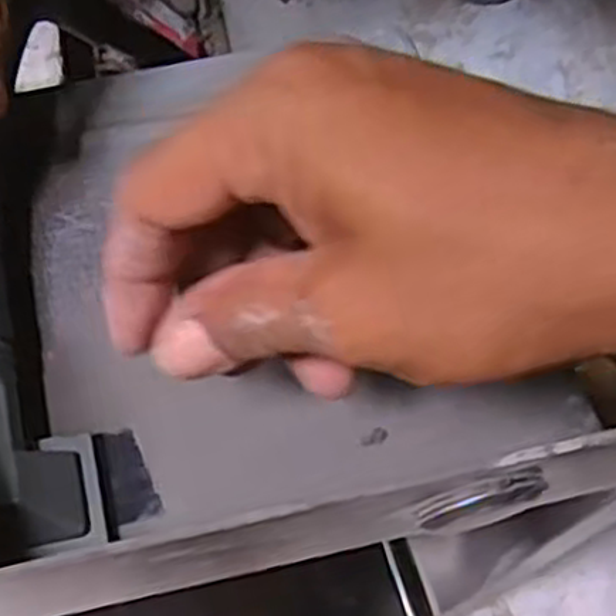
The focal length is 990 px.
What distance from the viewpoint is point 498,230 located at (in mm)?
203

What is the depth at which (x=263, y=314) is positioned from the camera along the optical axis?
0.241m

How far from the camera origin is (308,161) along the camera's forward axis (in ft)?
0.690

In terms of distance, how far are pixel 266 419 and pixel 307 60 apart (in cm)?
13.3

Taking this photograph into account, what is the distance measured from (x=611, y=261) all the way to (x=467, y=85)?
48mm

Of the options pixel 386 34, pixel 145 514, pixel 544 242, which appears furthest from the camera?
pixel 386 34

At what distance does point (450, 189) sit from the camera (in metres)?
0.204

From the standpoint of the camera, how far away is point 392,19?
31.10 inches

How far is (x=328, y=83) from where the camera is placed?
211 millimetres

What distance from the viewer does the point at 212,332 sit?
253 mm

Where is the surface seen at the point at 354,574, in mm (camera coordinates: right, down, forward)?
(29, 173, 655)

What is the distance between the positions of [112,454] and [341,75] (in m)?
0.154

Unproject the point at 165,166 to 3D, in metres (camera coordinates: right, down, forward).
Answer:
(-0.033, -0.033, 0.226)

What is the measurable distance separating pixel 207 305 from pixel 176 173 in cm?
4.1

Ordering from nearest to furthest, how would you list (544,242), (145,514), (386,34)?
(544,242) → (145,514) → (386,34)

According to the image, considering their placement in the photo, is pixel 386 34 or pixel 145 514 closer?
pixel 145 514

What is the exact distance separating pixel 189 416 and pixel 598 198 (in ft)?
0.522

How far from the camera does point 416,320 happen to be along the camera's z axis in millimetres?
213

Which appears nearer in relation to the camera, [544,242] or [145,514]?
[544,242]

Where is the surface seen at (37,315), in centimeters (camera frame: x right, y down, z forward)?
(-9.2, 0.3, 32.8)

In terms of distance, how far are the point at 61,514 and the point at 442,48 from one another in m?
0.597

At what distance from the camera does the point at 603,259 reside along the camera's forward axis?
201 mm

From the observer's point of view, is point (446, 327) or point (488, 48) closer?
point (446, 327)
